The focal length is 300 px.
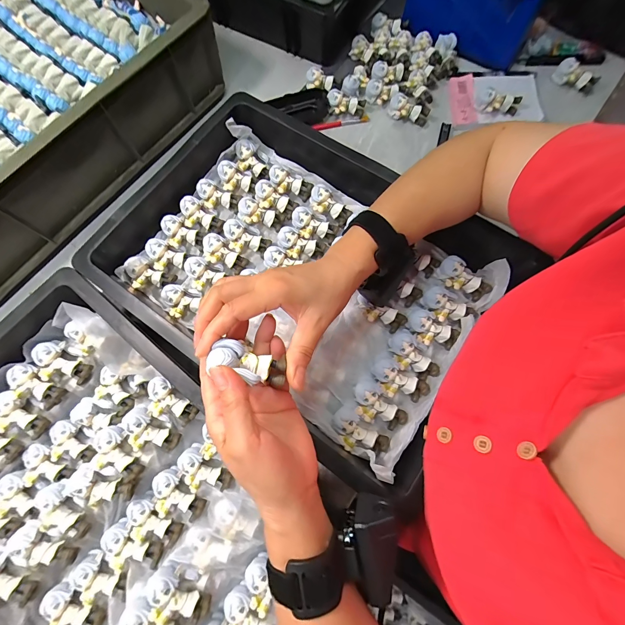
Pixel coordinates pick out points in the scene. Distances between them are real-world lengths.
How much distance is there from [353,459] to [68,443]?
0.31 meters

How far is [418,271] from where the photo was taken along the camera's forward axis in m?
0.38

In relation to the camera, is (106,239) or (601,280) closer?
(601,280)

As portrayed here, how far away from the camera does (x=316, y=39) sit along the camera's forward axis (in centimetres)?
44.5

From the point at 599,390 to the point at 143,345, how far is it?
35.9 centimetres

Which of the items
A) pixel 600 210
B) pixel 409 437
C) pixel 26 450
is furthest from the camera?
pixel 26 450

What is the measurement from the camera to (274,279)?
0.794 ft

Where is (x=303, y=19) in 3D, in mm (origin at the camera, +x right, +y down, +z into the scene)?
(-13, -410, 426)

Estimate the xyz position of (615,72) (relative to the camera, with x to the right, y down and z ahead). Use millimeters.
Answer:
(423, -334, 425)

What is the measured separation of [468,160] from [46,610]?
57.5cm

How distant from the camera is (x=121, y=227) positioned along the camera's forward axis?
14.44 inches

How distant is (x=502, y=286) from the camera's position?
330 millimetres

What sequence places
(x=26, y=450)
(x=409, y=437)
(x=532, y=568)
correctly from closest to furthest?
(x=532, y=568), (x=409, y=437), (x=26, y=450)

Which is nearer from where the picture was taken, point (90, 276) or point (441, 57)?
point (90, 276)

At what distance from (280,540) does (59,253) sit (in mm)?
472

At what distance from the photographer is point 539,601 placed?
0.505 ft

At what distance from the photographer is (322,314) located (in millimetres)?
249

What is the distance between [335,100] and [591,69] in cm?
34.5

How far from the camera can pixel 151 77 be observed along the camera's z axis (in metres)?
0.41

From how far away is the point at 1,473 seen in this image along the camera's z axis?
0.33 meters

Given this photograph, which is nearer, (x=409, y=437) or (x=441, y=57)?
(x=409, y=437)

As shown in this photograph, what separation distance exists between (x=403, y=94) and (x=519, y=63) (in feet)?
0.52

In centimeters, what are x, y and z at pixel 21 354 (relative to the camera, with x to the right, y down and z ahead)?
(-31.6, 4.6, 33.1)
